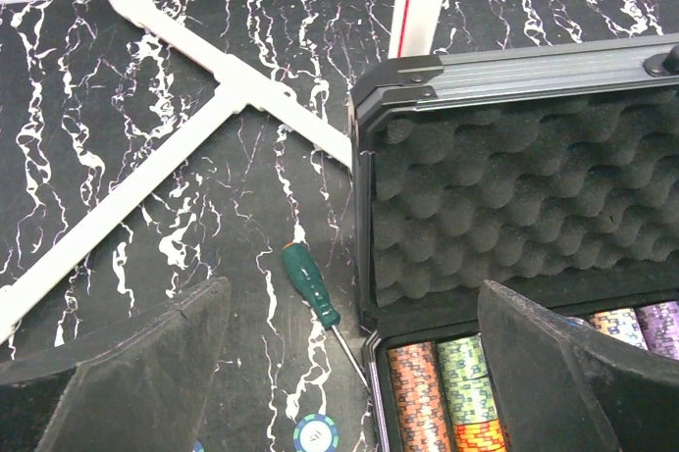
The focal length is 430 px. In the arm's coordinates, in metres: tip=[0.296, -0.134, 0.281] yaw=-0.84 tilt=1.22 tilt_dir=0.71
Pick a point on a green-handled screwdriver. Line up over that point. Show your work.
Green-handled screwdriver: pixel (309, 284)
Spot straight below the gripper: (339, 352)
Gap right in the picture ≈ -0.030 m
Gap up in the picture ≈ 0.059 m
Picture right, in the arm's axes = (cos(yaw), sin(yaw)) = (cos(-0.84), sin(-0.84)) = (0.667, -0.745)
Picture up, in the arm's axes = (-sin(yaw), cos(yaw)) = (0.745, 0.667)
Move = gap right × picture right + gap up × picture up = -0.030 × (0.667, -0.745) + 0.059 × (0.745, 0.667) = (0.024, 0.062) m
Goal = tip + move = (0.296, -0.134) + (0.024, 0.062) = (0.320, -0.072) m
Distance to move = √(0.024² + 0.062²) = 0.066 m
Already lined up (within 0.02 m)? 0.066 ≥ 0.02, so no
